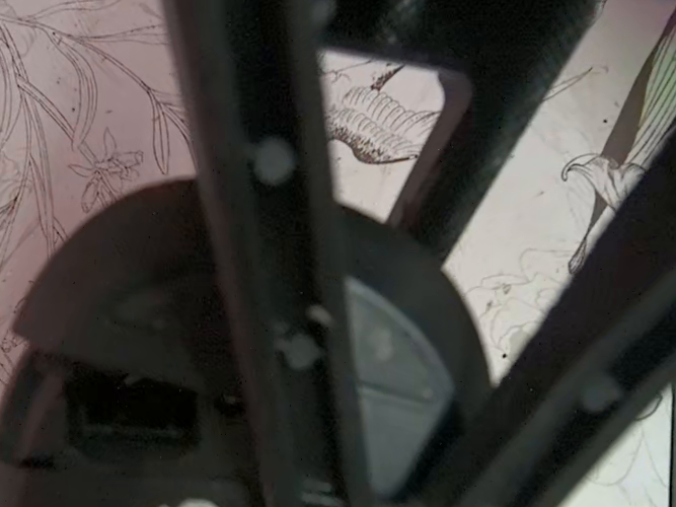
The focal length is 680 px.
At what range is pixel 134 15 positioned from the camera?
0.39 m

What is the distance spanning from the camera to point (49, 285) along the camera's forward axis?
0.07 meters

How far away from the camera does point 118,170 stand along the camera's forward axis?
0.34 meters

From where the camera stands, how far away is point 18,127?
360 mm

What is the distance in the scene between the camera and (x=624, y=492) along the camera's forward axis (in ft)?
0.88
